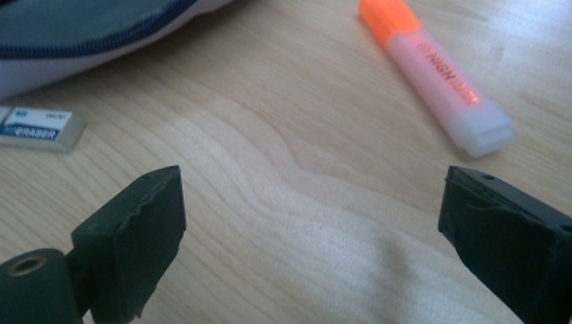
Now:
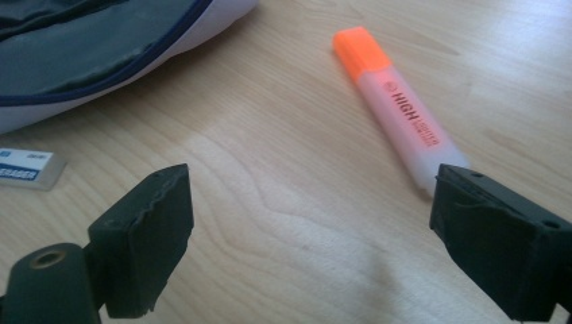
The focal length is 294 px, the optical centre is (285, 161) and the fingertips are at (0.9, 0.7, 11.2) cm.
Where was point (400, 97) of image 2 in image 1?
[435, 57]
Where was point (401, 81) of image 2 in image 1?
[434, 43]
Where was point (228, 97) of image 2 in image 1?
[253, 61]
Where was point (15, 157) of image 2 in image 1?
[32, 116]
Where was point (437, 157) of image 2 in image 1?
[478, 115]
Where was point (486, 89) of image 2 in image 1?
[517, 53]
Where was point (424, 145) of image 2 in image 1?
[463, 103]
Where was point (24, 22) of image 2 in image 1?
out of view
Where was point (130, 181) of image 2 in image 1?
[154, 144]
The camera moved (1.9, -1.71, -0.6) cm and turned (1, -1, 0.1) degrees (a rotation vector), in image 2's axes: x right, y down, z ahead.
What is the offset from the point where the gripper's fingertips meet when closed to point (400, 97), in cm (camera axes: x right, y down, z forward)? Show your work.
Same point in image 1: (435, 57)
Lens distortion: small
Without the rotation = (435, 57) rotated by (-1, 1, -0.1) degrees = (440, 62)
Disparity in x = 440 − 400 = 40 px
Pixels from centre = 440 − 285 = 155 px
Depth = (focal length × move right − pixels from centre × move ahead) / disparity = (294 × 1.9 − 155 × (-0.6)) / 40 = (558.6 − (-93)) / 40 = 651.6 / 40 = 16.3 cm
Right of the camera = (x − centre x) × depth / focal length = (400 − 285) × 16.3 / 294 = 6.4 cm
Down from the camera = (y − centre y) × depth / focal length = (97 − 161) × 16.3 / 294 = -3.5 cm
Offset = (right, down, depth) − fingertips = (6.4, -3.5, 16.3) − (0.9, 0.7, 11.2) = (5.5, -4.2, 5.1) cm
Would closing now pinch that exact spot? no
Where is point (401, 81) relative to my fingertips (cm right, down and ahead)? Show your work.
Same point in image 1: (434, 43)
Lens distortion: small
Without the rotation = (434, 43) rotated by (-1, 1, -0.1) degrees = (439, 48)
Disparity in x = 439 − 401 = 38 px
Pixels from centre = 439 − 285 = 154 px
Depth = (focal length × move right − pixels from centre × move ahead) / disparity = (294 × 1.9 − 154 × (-0.6)) / 38 = (558.6 − (-92.4)) / 38 = 651 / 38 = 17.1 cm
Right of the camera = (x − centre x) × depth / focal length = (401 − 285) × 17.1 / 294 = 6.7 cm
Down from the camera = (y − centre y) × depth / focal length = (81 − 161) × 17.1 / 294 = -4.7 cm
Offset = (right, down, depth) − fingertips = (6.7, -4.7, 17.1) − (0.9, 0.7, 11.2) = (5.8, -5.4, 5.9) cm
Would closing now pinch that exact spot? no
